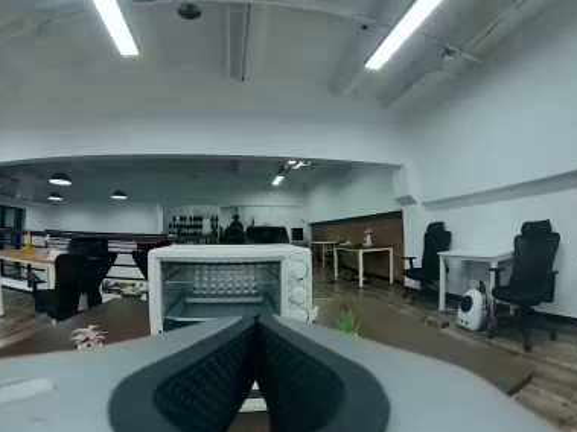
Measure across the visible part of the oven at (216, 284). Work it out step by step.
Physical size ≈ 41.7 cm
Edges: (148, 290), (311, 278)
Size in pixels = √((311 - 148)² + (290 - 278)²) = 163 px
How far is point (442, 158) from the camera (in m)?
2.679
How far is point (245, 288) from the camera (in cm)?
78.9
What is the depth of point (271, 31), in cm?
241.7
